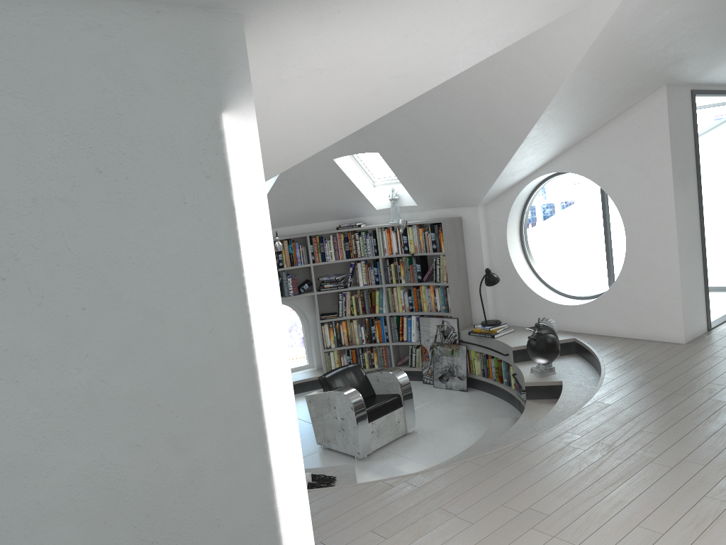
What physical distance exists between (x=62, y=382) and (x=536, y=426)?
3797 millimetres

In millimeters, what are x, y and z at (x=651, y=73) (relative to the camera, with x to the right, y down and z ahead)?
(2447, -1528, 5336)

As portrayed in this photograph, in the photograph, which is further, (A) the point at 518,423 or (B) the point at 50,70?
(A) the point at 518,423

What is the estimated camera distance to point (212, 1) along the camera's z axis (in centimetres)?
247

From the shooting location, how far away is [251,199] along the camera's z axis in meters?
2.63

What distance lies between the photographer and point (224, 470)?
8.35ft

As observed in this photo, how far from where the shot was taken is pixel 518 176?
6.92 m

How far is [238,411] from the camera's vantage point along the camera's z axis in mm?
2586

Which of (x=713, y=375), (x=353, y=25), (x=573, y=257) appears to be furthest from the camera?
(x=573, y=257)

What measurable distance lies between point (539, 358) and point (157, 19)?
4.84 metres

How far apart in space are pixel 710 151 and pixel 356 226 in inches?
958

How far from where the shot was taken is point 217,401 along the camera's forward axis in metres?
2.53

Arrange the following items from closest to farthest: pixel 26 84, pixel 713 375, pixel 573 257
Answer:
pixel 26 84 < pixel 713 375 < pixel 573 257

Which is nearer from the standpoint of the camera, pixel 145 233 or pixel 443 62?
pixel 145 233

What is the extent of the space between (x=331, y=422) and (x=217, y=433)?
3.75 metres

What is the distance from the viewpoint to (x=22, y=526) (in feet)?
6.82

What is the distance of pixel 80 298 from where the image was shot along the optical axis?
2195mm

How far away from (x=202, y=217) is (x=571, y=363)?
16.3 ft

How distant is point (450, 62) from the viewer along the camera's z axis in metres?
3.74

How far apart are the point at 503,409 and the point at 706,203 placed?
2453 centimetres

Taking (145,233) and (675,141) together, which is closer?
(145,233)

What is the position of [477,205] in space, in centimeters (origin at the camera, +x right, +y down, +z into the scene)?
(137, -58, 752)

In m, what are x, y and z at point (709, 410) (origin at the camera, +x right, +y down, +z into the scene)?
(2.44, 1.10, 4.43)
